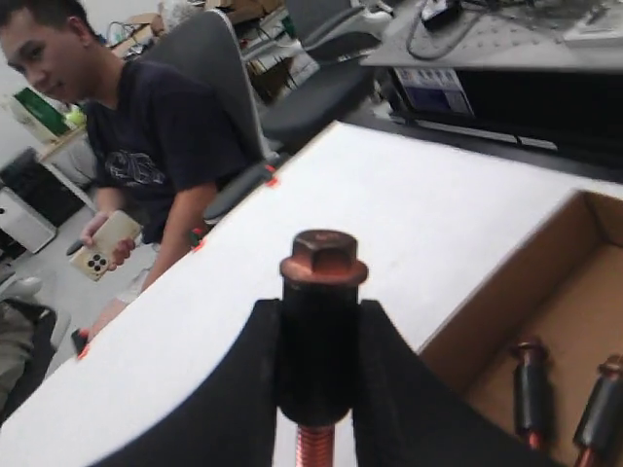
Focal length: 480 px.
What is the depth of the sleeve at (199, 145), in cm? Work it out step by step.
True span ≈ 17.9 cm
Endpoints: (176, 90), (214, 181)
Span in pixels = sqrt((214 - 176)^2 + (181 - 90)^2) = 99 px
Distance from the camera = focal length * true span / span in pixels = 480 * 17.9 / 99 = 86.8 cm
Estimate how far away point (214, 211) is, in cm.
78.1
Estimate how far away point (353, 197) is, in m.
0.54
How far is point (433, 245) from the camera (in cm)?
41.1
